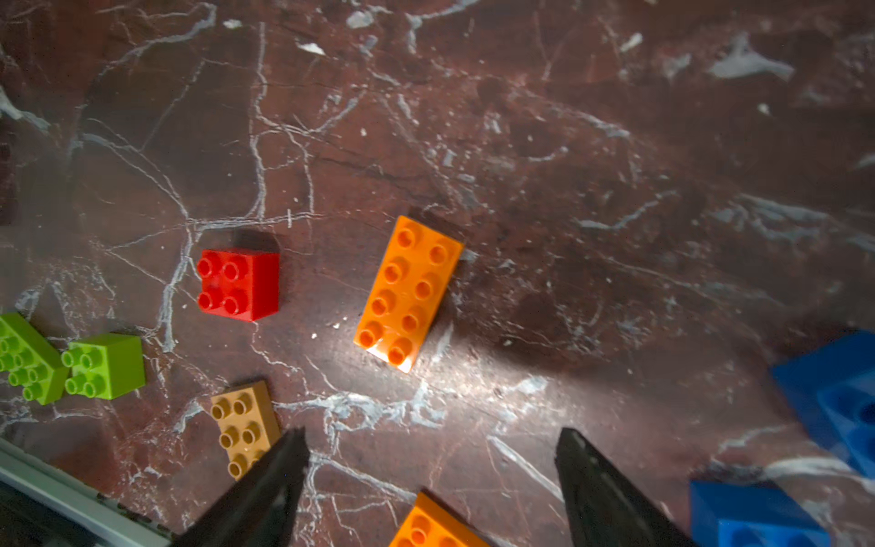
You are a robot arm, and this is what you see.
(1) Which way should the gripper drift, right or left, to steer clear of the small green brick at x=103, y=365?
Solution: right
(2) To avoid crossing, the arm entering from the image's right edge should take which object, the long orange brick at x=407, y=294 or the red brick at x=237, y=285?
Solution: the long orange brick
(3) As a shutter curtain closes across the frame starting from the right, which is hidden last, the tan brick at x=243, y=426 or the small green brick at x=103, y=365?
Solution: the small green brick
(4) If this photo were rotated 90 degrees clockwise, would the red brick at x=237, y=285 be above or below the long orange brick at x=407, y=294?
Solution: above
